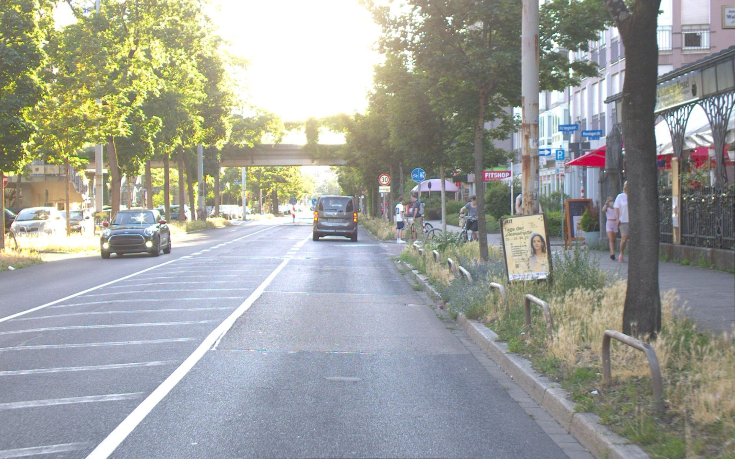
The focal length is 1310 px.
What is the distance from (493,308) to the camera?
16638 millimetres

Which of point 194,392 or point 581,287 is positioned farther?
point 581,287

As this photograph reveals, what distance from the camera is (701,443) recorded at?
765 cm

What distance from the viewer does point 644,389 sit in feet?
31.1

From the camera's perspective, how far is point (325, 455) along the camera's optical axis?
8176 mm

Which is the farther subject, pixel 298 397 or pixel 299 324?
pixel 299 324

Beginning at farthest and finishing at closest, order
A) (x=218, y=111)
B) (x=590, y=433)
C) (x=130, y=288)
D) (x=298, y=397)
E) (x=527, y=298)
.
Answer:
(x=218, y=111) → (x=130, y=288) → (x=527, y=298) → (x=298, y=397) → (x=590, y=433)

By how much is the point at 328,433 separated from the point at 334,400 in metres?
1.53

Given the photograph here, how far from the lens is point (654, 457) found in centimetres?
748

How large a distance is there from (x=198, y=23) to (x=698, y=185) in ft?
108

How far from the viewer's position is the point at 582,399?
31.6ft

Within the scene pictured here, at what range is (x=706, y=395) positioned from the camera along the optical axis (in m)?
9.03

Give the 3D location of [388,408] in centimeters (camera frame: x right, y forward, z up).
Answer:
(18, 1004, -139)

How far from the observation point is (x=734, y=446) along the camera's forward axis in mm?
7363

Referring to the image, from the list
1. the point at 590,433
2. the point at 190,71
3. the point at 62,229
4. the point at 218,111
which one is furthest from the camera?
the point at 218,111

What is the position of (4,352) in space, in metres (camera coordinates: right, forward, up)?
(-3.64, 13.24, -1.28)

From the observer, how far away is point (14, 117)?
116ft

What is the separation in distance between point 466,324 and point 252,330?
3.13m

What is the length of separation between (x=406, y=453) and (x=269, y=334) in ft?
24.4

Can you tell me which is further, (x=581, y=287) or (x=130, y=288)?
(x=130, y=288)

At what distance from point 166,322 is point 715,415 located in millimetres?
9950

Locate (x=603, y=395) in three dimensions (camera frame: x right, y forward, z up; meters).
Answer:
(1.75, 9.63, -1.25)

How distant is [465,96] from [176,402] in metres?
15.9
